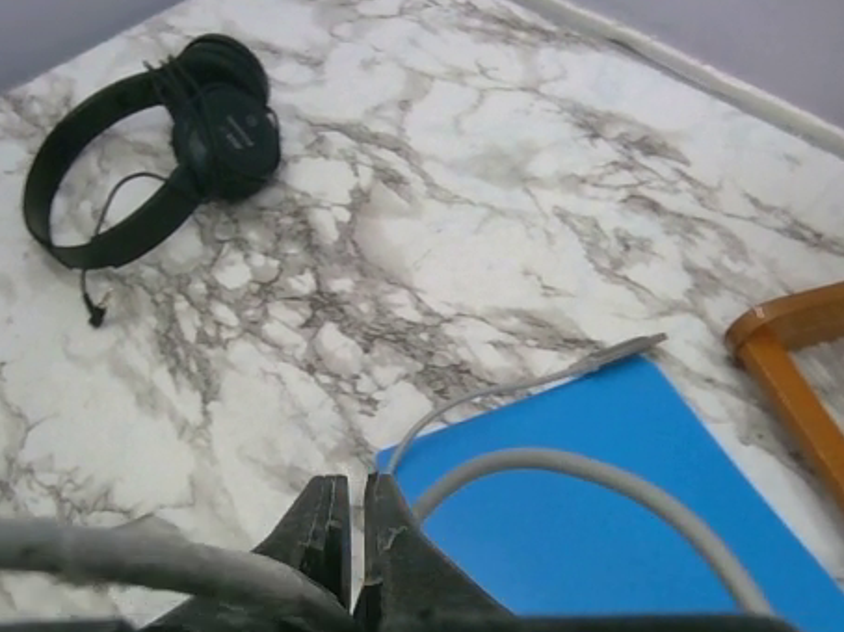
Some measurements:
If every pixel's x were replaced by width minus x, which side would the black headphones land on, right or left?
=> right
A card covers exactly one half of the image, right or left. Which half must it be if the black headphones is showing?
=> right
